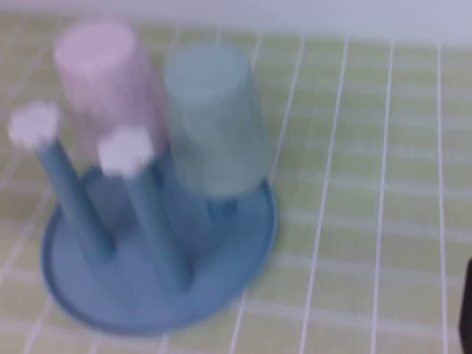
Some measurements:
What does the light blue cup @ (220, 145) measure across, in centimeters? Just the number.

6.3

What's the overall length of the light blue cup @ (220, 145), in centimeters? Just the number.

11.1

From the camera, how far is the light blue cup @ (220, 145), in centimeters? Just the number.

37.1

